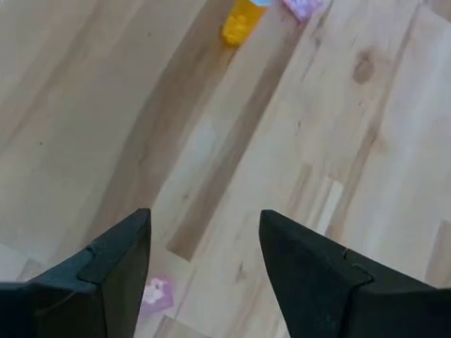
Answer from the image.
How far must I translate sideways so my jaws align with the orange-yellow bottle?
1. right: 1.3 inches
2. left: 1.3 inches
1. right: 1.3 inches
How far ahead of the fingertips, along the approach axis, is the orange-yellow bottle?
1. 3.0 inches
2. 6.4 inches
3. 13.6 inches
2. 6.4 inches
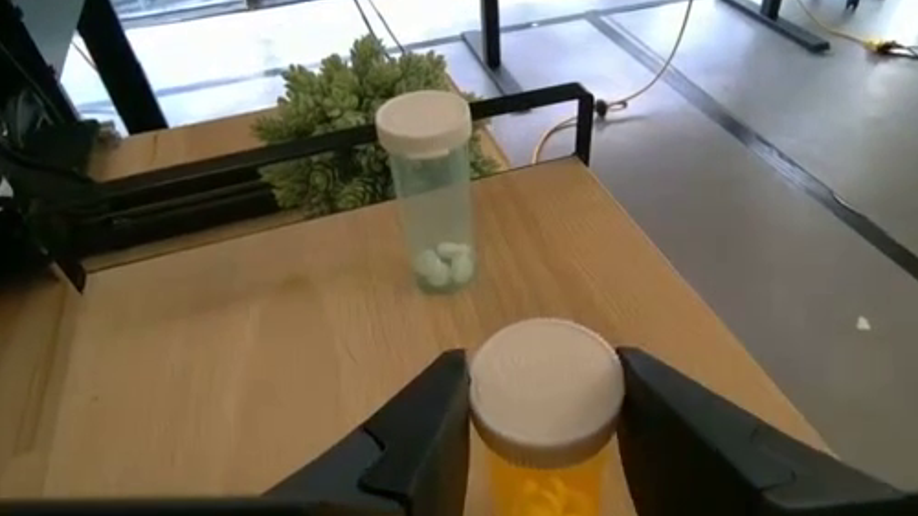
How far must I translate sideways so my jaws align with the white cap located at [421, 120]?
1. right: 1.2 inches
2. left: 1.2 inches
2. left: 1.2 inches
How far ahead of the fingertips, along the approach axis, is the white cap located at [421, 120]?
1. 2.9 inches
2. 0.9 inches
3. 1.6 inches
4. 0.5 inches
1. 2.9 inches
